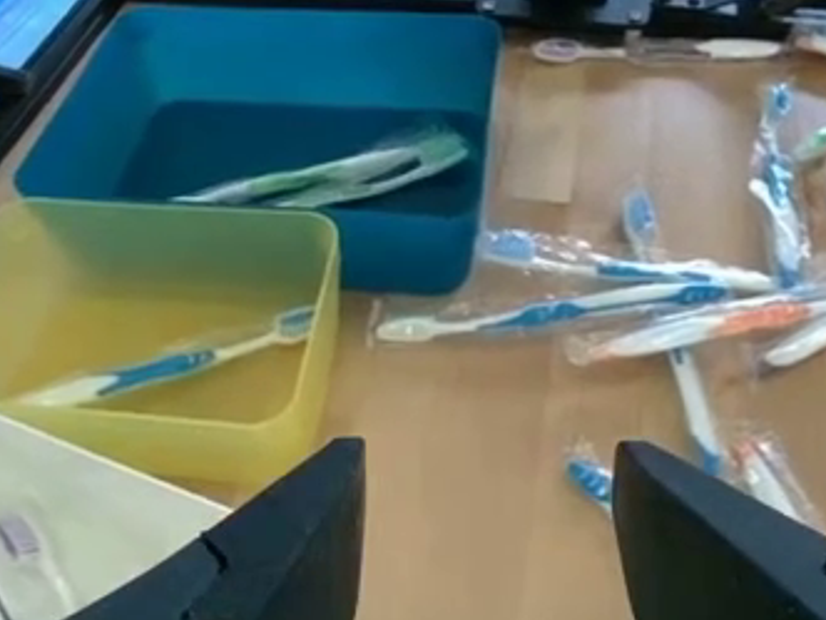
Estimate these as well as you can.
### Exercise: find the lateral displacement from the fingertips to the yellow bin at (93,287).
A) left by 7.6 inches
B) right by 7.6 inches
A

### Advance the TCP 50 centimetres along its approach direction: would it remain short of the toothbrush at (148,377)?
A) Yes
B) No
B

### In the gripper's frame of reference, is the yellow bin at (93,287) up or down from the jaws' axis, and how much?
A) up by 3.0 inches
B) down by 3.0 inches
B

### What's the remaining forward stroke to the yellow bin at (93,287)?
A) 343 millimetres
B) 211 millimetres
A

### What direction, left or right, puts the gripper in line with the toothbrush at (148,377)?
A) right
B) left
B

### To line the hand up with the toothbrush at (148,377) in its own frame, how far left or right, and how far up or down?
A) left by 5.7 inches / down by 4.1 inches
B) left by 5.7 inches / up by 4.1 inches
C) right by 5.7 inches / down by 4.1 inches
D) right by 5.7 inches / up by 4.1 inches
A

